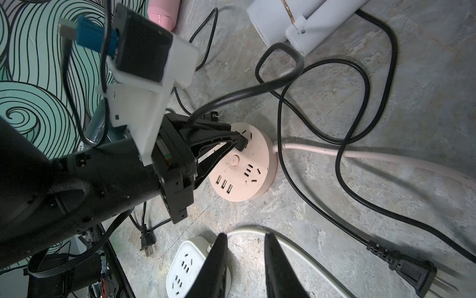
[INFO] the white socket block at pixel [187, 263] offset from gripper (L/R) (centimetres): left: 8.4
[INFO] lateral move to align with the round socket hub at pixel [244, 165] (centimetres): right: 0.3
[INFO] gripper advance to level with the round socket hub at pixel [244, 165] (centimetres): 13.7
